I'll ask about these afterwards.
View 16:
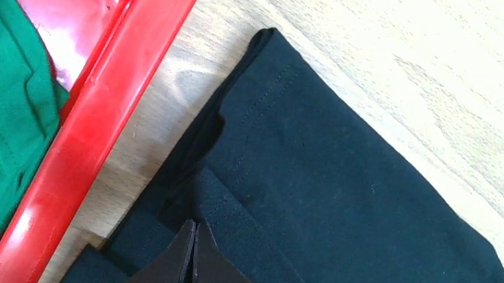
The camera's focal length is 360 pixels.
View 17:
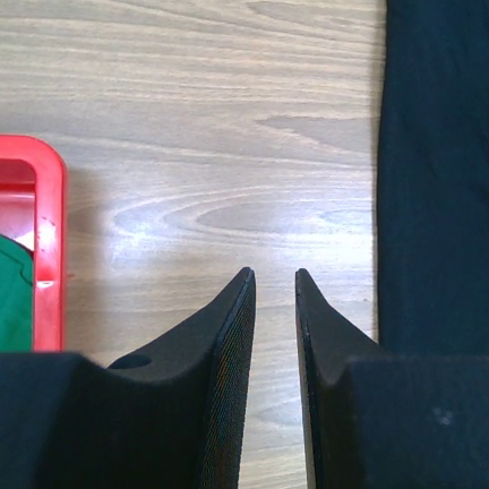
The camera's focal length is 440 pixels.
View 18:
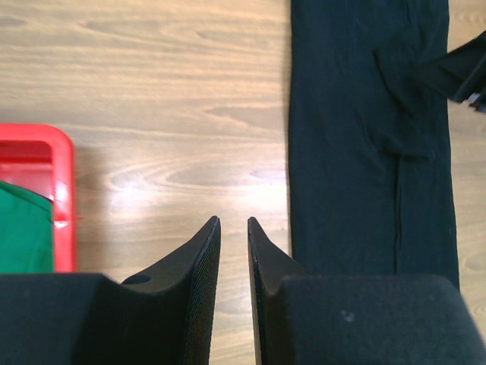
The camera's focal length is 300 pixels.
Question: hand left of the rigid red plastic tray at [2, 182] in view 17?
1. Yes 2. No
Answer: 2

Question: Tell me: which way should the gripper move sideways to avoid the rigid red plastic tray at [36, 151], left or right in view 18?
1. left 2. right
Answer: 2

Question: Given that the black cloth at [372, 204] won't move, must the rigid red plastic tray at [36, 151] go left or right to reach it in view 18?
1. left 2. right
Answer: 2

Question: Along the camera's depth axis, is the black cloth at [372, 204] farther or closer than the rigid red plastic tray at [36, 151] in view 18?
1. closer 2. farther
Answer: 2

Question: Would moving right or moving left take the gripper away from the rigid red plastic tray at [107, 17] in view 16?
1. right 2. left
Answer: 1

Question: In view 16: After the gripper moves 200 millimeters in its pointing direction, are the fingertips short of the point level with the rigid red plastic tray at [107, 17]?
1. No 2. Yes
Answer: 1

